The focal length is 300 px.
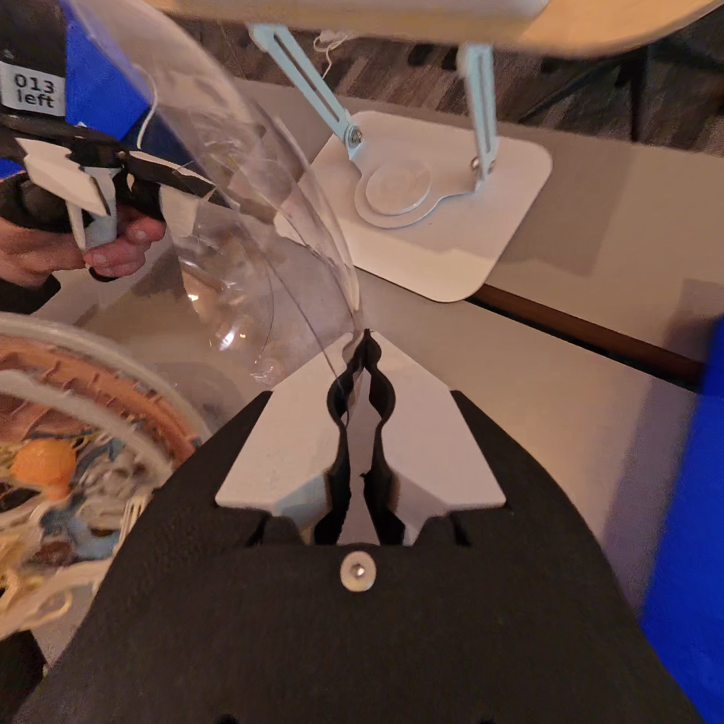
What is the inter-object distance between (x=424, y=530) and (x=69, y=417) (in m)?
0.224

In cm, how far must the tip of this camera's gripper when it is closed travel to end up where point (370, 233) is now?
17.5

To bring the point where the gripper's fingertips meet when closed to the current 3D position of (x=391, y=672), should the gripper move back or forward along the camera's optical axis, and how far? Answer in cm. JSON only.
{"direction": "back", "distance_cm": 11.3}

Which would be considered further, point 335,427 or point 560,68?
point 560,68

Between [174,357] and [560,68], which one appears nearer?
[174,357]

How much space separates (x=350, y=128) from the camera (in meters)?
0.292

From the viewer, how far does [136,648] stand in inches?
1.63

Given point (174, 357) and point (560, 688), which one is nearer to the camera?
point (560, 688)

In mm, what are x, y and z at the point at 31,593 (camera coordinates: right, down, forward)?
(-183, 128, 169)

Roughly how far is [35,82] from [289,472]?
365 mm

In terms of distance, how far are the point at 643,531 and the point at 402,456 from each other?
204 millimetres

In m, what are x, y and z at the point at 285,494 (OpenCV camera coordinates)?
(-0.016, 0.028, 0.065)

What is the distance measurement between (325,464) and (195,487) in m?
0.028

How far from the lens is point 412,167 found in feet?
0.947

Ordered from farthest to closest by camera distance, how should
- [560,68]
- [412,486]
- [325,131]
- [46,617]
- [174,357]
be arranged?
[560,68], [325,131], [174,357], [46,617], [412,486]

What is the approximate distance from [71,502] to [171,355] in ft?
0.477

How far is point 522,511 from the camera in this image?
0.062 meters

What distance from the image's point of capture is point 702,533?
0.146 metres

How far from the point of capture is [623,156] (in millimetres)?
245

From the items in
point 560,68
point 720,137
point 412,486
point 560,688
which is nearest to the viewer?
point 560,688

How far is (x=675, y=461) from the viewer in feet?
0.606

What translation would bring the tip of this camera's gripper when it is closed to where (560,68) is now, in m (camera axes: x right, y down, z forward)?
(0.792, -1.159, 1.062)

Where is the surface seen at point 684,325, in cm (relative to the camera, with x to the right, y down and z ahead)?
(21.6, -2.5, 20.3)

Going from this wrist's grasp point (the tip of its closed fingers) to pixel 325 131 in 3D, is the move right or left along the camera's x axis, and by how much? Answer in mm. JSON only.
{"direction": "left", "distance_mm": 42}

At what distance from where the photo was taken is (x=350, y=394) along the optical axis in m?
0.123

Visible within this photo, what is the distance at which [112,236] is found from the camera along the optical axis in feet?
0.913

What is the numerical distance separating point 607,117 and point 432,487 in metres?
1.627
